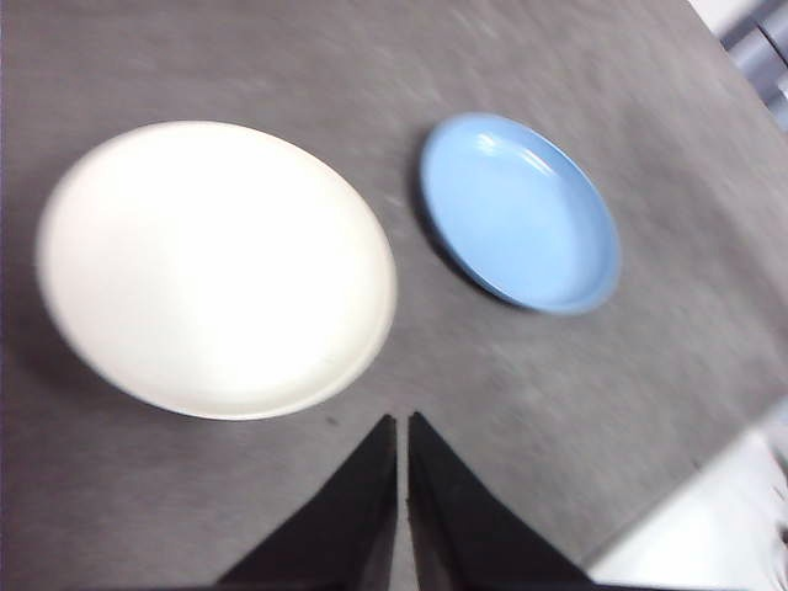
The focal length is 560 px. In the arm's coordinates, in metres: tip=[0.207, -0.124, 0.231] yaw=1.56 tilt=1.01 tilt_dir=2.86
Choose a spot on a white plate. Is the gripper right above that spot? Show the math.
White plate: pixel (217, 276)
Where the gripper would land: (238, 572)
Error right in the picture: about -0.043 m
Error up in the picture: about 0.162 m
Picture right, in the arm's axes = (cos(yaw), sin(yaw)) = (cos(1.56), sin(1.56)) = (0.011, 1.000)
Picture up, in the arm's axes = (-sin(yaw), cos(yaw)) = (-1.000, 0.011)
Move = error right * picture right + error up * picture up = -0.043 * (0.011, 1.000) + 0.162 * (-1.000, 0.011) = (-0.162, -0.041) m
New position = tip + move = (0.207, -0.124) + (-0.162, -0.041) = (0.045, -0.165) m
Distance to move = sqrt((-0.162)^2 + (-0.041)^2) = 0.167 m
Lined up (within 0.02 m)? 0.167 >= 0.02, so no
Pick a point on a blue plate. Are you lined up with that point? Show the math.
Blue plate: pixel (521, 218)
Where the gripper would land: (238, 572)
Error right in the picture: about 0.202 m
Error up in the picture: about 0.300 m
Picture right, in the arm's axes = (cos(yaw), sin(yaw)) = (cos(1.56), sin(1.56)) = (0.011, 1.000)
Picture up, in the arm's axes = (-sin(yaw), cos(yaw)) = (-1.000, 0.011)
Move = error right * picture right + error up * picture up = 0.202 * (0.011, 1.000) + 0.300 * (-1.000, 0.011) = (-0.298, 0.205) m
New position = tip + move = (0.207, -0.124) + (-0.298, 0.205) = (-0.091, 0.081) m
Distance to move = sqrt((-0.298)^2 + 0.205^2) = 0.362 m
Lined up (within 0.02 m)? 0.362 >= 0.02, so no
